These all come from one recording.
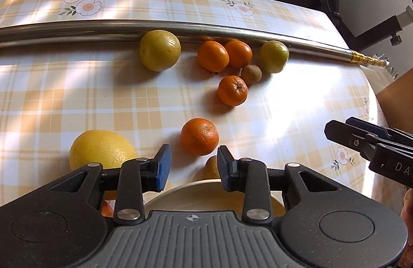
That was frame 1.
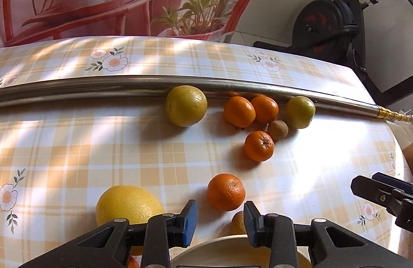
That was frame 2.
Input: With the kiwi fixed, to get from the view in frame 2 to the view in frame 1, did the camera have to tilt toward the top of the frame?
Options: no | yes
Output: no
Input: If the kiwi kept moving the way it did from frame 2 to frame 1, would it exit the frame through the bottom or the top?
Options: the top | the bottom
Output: the top
